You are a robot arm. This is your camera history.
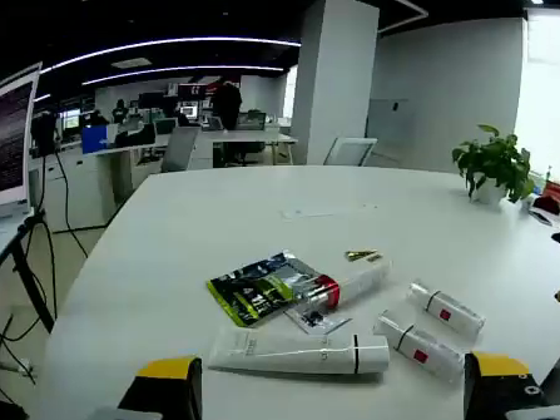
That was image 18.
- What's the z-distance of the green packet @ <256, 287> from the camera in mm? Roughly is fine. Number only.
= 369
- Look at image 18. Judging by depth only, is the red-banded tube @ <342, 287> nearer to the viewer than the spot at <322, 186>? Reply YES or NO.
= YES
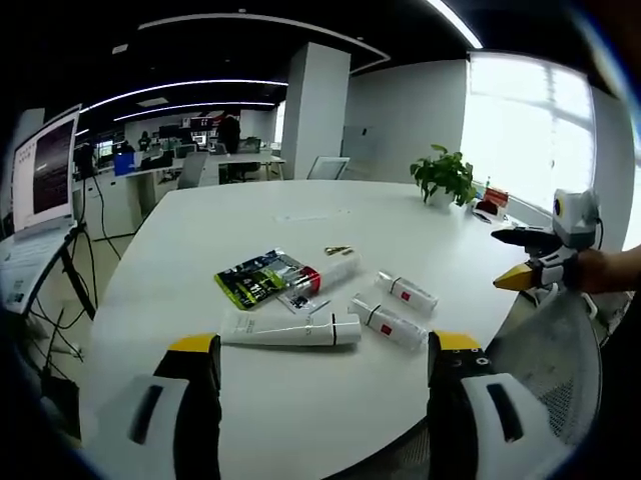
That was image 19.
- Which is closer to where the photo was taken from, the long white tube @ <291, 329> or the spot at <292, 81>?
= long white tube @ <291, 329>
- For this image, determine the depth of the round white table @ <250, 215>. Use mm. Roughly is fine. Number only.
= 642
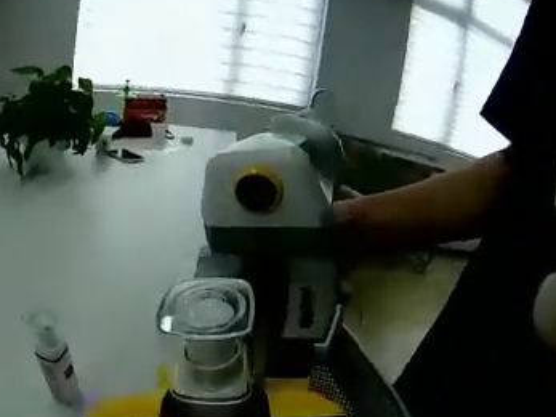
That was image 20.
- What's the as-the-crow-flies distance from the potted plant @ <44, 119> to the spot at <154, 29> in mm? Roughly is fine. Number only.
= 1704
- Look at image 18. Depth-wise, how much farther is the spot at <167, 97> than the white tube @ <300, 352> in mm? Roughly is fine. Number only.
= 4636
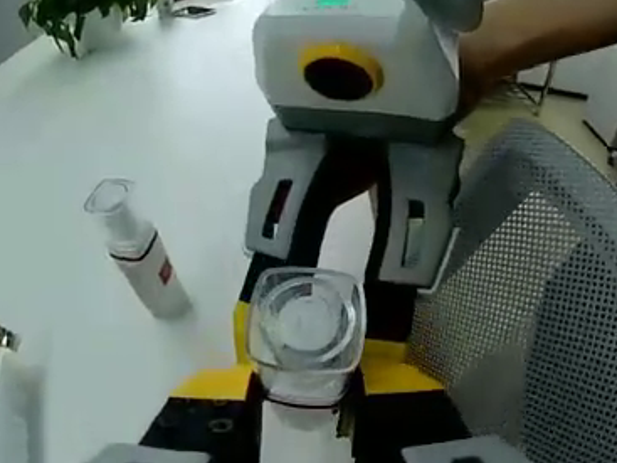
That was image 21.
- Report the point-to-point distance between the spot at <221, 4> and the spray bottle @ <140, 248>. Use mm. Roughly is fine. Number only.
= 1110
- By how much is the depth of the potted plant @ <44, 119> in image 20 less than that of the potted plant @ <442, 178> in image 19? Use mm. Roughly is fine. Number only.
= 159
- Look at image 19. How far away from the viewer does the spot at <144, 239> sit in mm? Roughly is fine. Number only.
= 427
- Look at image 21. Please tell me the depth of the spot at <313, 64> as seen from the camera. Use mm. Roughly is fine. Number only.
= 103
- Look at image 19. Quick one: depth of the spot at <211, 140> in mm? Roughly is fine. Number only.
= 4059
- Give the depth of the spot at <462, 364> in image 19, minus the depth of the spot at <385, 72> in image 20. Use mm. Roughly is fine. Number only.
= -2280
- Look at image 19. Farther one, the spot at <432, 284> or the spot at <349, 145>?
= spot at <349, 145>
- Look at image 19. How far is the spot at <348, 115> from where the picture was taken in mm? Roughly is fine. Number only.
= 3668
